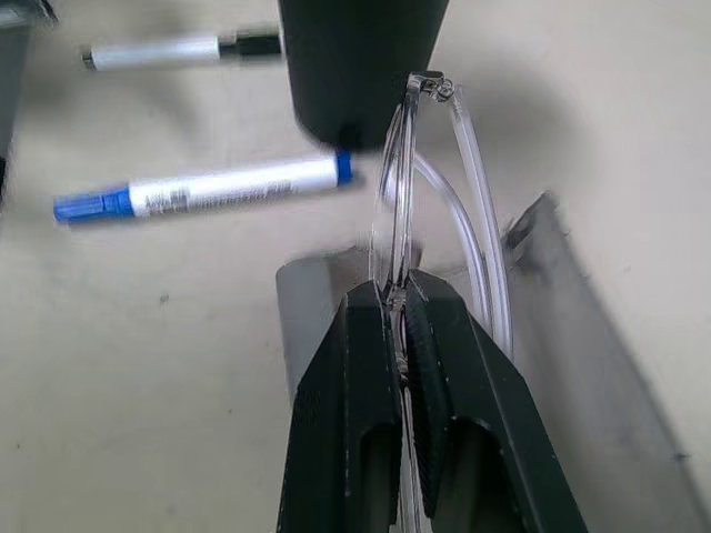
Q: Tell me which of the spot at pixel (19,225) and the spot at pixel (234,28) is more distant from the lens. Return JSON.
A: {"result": "spot at pixel (234,28)"}
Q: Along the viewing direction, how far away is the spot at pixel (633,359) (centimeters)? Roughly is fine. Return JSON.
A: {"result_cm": 17}
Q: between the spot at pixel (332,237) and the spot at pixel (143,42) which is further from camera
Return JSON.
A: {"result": "spot at pixel (143,42)"}
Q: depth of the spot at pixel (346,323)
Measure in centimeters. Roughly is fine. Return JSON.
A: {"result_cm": 7}
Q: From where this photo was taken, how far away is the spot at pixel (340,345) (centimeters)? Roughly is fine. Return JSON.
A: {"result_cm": 7}
